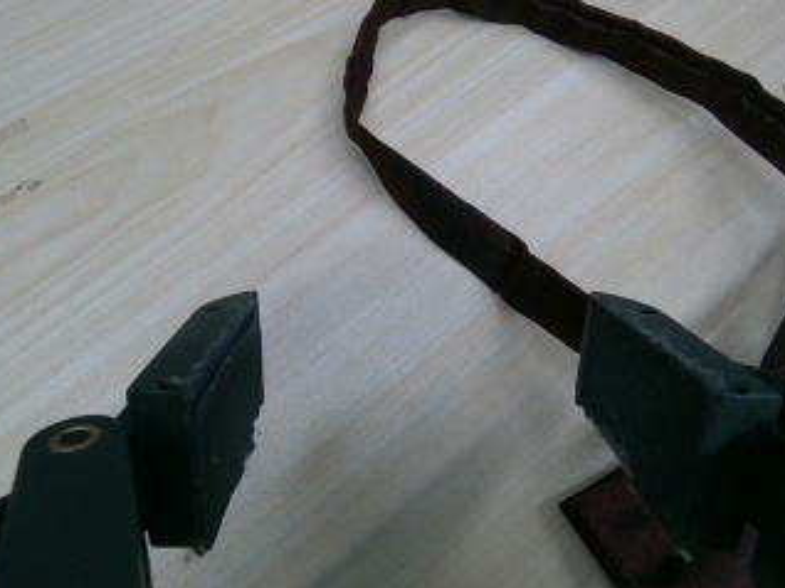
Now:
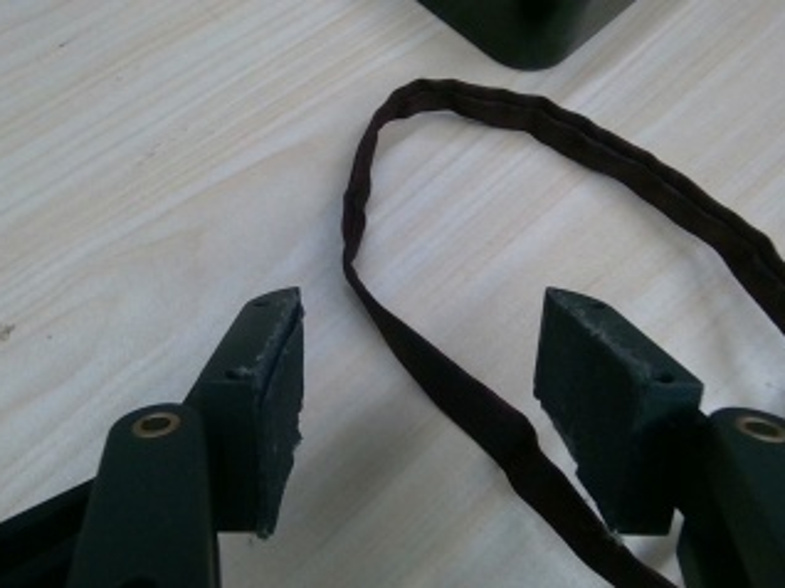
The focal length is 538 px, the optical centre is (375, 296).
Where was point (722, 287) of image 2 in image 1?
[715, 145]
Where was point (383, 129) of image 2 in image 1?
[386, 25]
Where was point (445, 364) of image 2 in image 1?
[440, 199]
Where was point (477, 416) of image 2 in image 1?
[472, 244]
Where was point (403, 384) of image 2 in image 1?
[401, 223]
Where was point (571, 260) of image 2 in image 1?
[564, 124]
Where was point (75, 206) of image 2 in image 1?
[104, 88]
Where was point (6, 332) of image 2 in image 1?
[35, 185]
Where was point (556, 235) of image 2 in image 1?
[550, 104]
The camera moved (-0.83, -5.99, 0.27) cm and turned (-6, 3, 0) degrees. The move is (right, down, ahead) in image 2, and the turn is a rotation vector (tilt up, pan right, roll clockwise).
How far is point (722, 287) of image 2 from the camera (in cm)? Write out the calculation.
In image 1: (715, 145)
Lens distortion: small
With the camera's turn undone = (715, 145) rotated by (6, -3, 0) degrees = (688, 88)
Shift in y = 88 - 287 = -199 px
Pixels from centre = 88 - 296 = -208 px
Depth = (focal length · move down - pixels from centre · move ahead) / shift = (538 · (-5.99) - (-208) · 0.27) / (-199) = (-3222.62 - (-56.16)) / (-199) = -3166.46 / (-199) = 15.9 cm
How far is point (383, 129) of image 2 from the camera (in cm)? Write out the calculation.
In image 1: (386, 25)
Lens distortion: small
With the camera's turn undone = (386, 25) rotated by (6, -3, 0) degrees = (358, -50)
Shift in y = -50 - 129 = -179 px
Pixels from centre = -50 - 296 = -346 px
Depth = (focal length · move down - pixels from centre · move ahead) / shift = (538 · (-5.99) - (-346) · 0.27) / (-179) = (-3222.62 - (-93.42)) / (-179) = -3129.2 / (-179) = 17.5 cm
